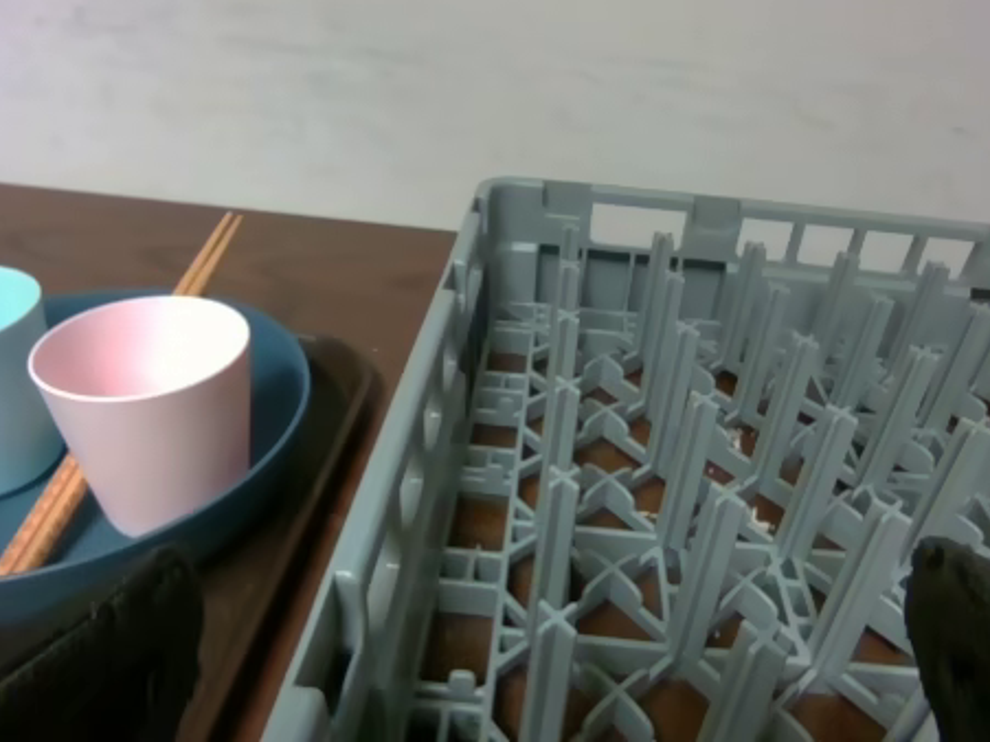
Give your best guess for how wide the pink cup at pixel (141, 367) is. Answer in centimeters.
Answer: 7.3 centimeters or so.
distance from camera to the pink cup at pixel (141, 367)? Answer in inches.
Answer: Somewhere near 12.0 inches.
